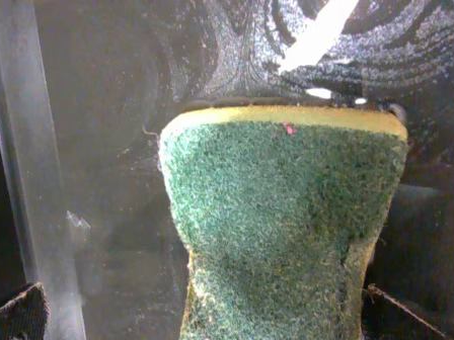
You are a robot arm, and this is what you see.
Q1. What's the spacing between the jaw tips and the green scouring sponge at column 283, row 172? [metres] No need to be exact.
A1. 0.05

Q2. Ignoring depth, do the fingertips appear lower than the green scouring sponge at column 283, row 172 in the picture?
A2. yes

